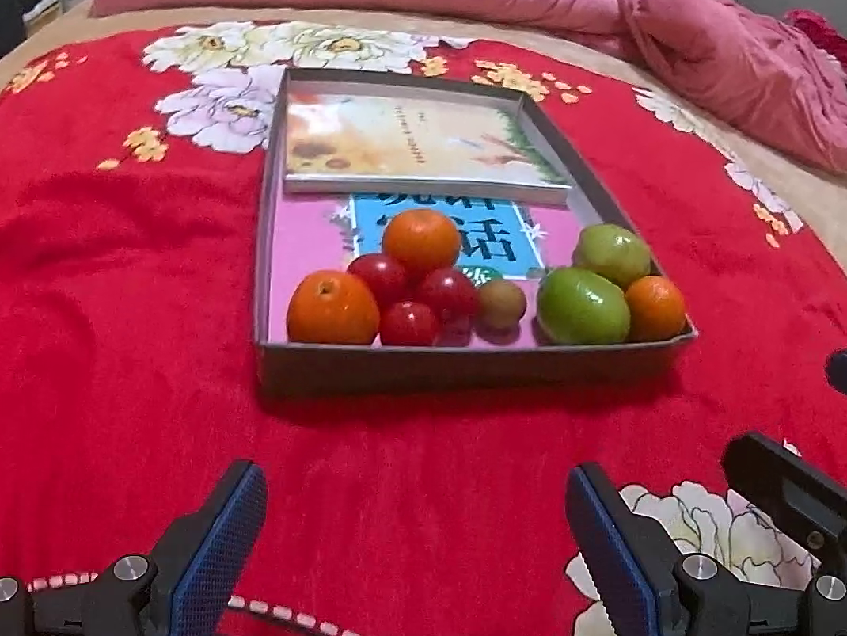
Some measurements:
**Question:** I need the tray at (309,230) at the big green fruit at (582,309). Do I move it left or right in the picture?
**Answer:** right

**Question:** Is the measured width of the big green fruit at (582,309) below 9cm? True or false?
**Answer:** true

